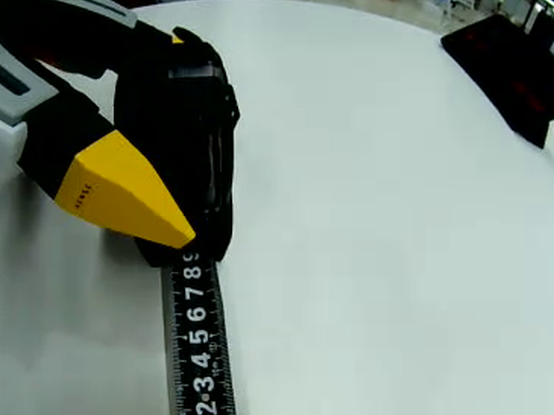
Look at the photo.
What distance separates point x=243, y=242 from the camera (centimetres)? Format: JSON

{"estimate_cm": 16.2}

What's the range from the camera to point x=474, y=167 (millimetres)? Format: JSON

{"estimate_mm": 233}

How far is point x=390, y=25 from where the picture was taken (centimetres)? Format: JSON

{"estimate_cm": 41.5}

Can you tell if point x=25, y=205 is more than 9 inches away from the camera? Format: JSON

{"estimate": false}

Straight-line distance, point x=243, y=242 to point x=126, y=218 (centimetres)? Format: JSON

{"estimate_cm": 7.0}

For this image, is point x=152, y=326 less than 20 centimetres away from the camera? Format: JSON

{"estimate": true}

